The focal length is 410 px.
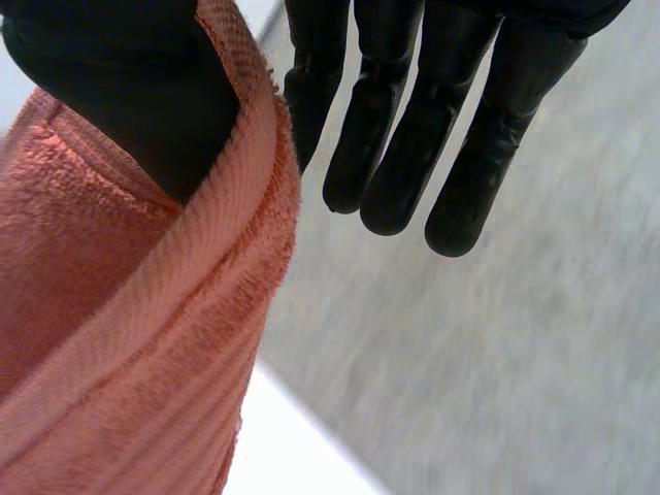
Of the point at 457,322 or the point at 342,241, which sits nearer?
the point at 457,322

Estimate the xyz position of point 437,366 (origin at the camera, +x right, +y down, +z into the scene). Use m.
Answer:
(0.174, 0.191, 0.633)

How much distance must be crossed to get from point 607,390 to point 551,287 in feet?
0.482

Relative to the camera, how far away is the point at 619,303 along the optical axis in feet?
1.749

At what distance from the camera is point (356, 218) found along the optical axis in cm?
73.7

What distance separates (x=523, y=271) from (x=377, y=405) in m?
0.314

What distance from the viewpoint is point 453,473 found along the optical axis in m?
0.600

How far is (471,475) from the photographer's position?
0.587 meters

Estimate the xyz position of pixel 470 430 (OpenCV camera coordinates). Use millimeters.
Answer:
(213, 276, 597)

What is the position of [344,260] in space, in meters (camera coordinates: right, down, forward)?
(0.033, 0.029, 0.737)

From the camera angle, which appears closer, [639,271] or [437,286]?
[639,271]

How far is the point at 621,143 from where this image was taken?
558 millimetres

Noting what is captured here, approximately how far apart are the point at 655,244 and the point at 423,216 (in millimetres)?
312

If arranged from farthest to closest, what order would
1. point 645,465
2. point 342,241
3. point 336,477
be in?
point 342,241, point 336,477, point 645,465

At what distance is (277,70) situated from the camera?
34.67 inches

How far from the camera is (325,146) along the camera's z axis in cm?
79.0

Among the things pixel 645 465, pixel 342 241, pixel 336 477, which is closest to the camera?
pixel 645 465

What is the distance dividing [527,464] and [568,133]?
1.558 feet

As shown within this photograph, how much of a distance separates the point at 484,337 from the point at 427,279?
122mm

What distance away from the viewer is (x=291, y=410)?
707mm

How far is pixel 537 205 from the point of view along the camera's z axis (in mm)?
598

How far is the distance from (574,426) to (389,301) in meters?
0.308

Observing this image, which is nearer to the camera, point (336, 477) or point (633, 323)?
point (633, 323)
